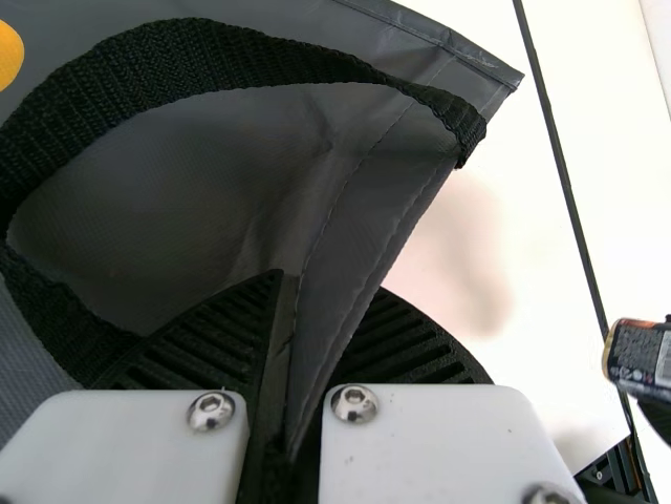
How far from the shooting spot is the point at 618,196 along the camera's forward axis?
53.7cm

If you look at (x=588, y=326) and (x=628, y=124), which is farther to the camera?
(x=628, y=124)

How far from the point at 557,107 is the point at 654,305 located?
295mm

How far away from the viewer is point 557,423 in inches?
16.88

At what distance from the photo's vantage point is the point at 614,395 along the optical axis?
1.569 ft

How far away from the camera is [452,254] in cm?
39.0

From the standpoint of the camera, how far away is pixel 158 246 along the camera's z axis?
7.25 inches

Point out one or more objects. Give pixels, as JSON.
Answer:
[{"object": "black webbing handle", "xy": [200, 54]}]

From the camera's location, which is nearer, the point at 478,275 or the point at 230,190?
the point at 230,190

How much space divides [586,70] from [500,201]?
27.4 cm

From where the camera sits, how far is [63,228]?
167mm

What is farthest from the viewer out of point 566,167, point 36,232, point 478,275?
point 566,167

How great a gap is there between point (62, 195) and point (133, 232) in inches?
1.20

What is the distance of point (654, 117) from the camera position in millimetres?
609

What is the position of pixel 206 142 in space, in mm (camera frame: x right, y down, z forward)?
(-63, -51, 200)

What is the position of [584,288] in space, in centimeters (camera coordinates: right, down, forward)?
(29.2, 5.0, 47.6)

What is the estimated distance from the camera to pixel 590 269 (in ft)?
1.603

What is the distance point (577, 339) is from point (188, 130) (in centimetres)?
46.1
